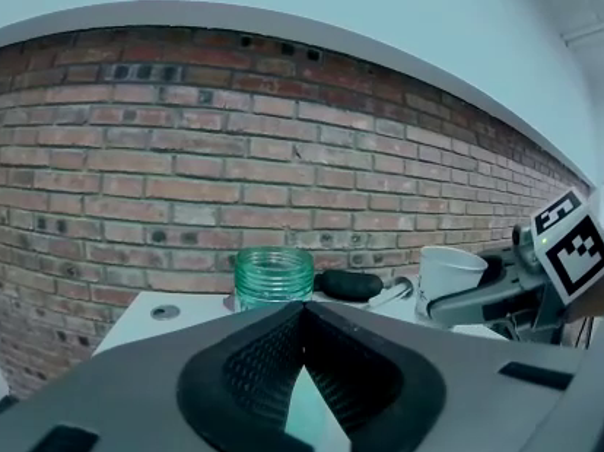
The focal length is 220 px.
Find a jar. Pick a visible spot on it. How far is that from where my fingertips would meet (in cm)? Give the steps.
Where the fingertips would meet: at (318, 298), depth ~ 11.0 cm
Jar: at (272, 277), depth ~ 14.9 cm
Forward = object depth - fingertip depth = 14.9 - 11.0 = 3.9 cm
Right of the fingertips ~ -3.0 cm
Down from the fingertips ~ 0.3 cm
Distance = sqrt(forward**2 + right**2 + down**2) = sqrt(3.9**2 + (-3.0)**2 + 0.3**2) = 4.9 cm
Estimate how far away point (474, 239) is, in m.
0.814
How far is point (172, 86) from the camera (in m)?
0.475
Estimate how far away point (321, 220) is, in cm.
60.2
